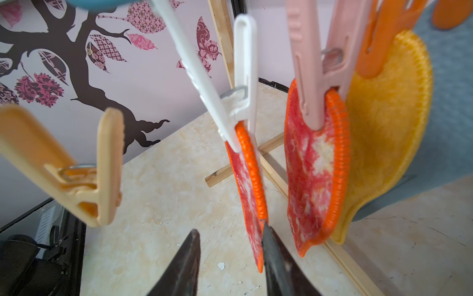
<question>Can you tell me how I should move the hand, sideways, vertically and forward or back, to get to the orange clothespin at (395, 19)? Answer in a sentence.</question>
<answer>My fingers reach the orange clothespin at (395, 19) once I move 8 cm to the right, 10 cm up and 3 cm forward.</answer>
